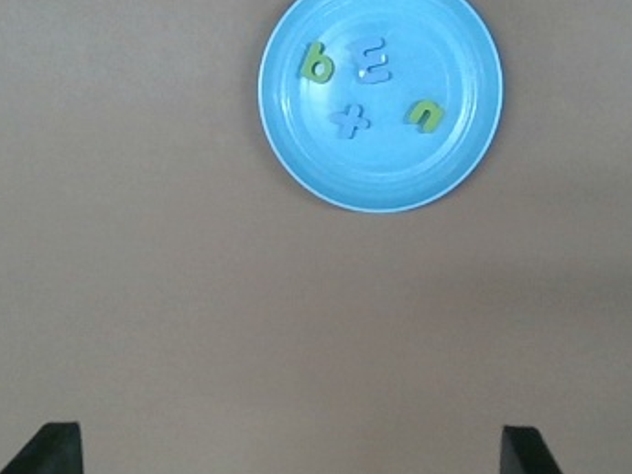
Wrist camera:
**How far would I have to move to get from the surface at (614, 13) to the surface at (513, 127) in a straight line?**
around 12.5 cm

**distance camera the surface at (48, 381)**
around 67.1 cm

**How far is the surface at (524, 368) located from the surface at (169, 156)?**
around 36.8 cm

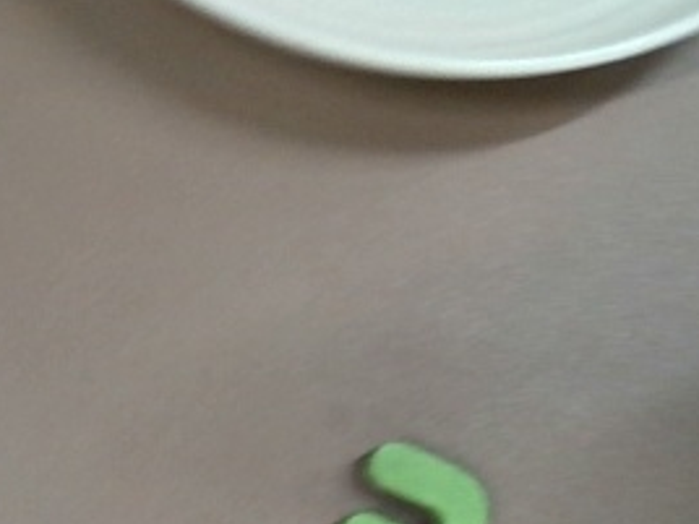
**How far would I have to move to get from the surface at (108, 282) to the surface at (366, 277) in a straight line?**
around 5.1 cm

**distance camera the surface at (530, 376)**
around 20.4 cm

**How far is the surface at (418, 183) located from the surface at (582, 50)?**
around 3.9 cm

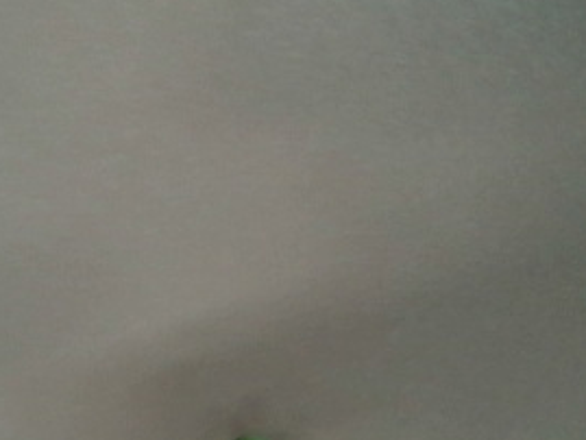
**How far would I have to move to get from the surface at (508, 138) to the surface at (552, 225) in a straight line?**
around 2.4 cm

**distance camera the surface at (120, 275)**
around 19.8 cm

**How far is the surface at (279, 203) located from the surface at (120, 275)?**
around 4.1 cm

